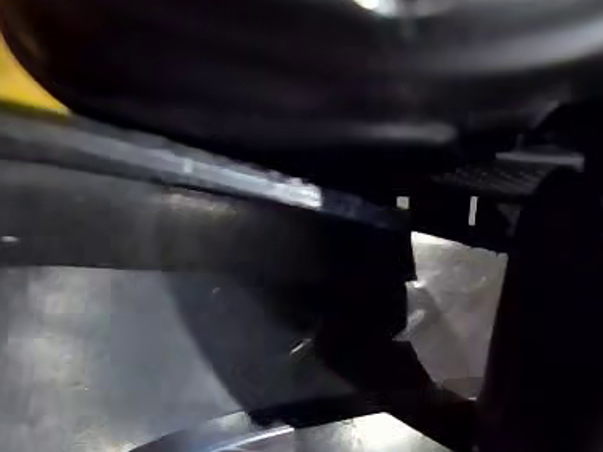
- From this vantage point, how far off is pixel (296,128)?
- Estimated at 2.4 inches.
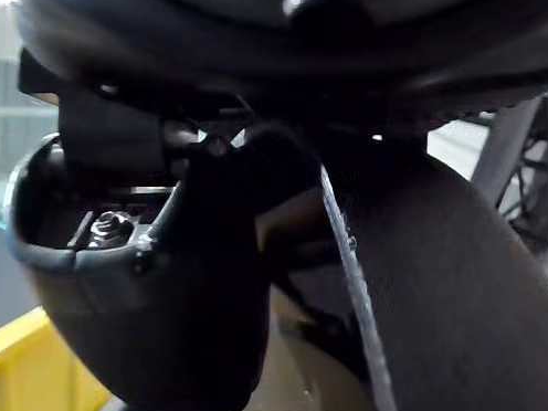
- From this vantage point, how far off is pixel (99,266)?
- Estimated at 2.3 inches.
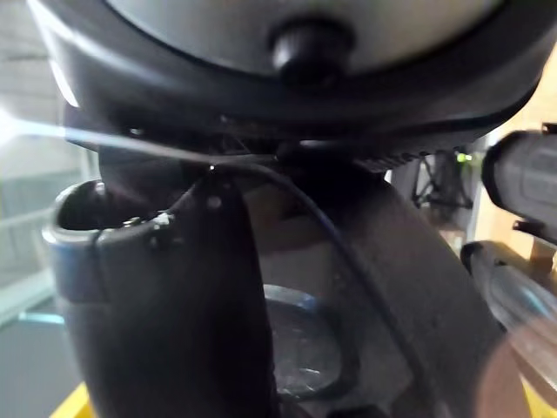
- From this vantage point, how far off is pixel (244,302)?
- Estimated at 2.8 inches.
